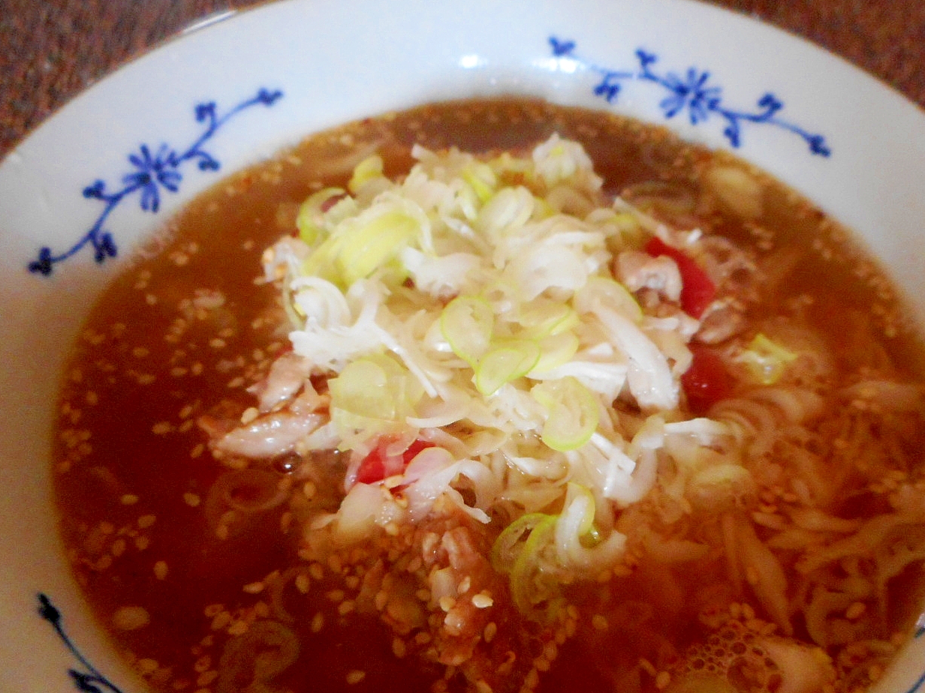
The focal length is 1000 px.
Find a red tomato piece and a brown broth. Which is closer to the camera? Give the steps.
Red tomato piece: pixel (689, 277), depth ≈ 19.1 cm
Brown broth: pixel (354, 652), depth ≈ 15.5 cm
Compare the depths: 15.5 < 19.1
Closer: brown broth
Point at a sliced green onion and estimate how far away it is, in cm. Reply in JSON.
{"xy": [535, 570], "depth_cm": 16.0}
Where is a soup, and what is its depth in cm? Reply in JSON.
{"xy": [504, 472], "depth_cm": 16.9}
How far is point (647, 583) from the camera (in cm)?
16.3
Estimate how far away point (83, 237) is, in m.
0.188
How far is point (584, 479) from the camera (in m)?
0.166
